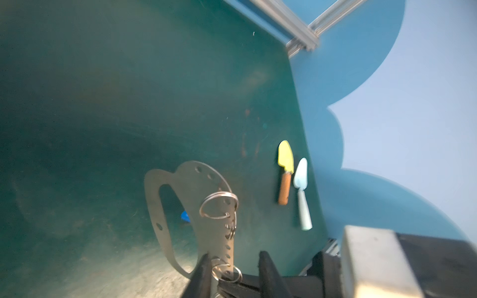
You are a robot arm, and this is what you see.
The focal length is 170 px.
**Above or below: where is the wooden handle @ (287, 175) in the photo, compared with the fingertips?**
In the photo, the wooden handle @ (287, 175) is above the fingertips.

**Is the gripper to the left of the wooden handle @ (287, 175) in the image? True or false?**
true

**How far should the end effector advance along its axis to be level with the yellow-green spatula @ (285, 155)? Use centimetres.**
About 38.3 centimetres.

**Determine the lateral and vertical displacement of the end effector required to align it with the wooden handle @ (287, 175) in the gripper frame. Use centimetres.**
To center the wooden handle @ (287, 175) on the tool axis, the gripper moves 14.6 centimetres to the right and 14.1 centimetres down.

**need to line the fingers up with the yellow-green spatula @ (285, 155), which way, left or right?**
Going by the photo, right.

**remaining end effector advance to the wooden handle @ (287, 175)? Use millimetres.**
That'd be 326 millimetres.

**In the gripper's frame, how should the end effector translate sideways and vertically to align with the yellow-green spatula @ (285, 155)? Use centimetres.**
Shift 15.4 centimetres to the right and 11.2 centimetres down.

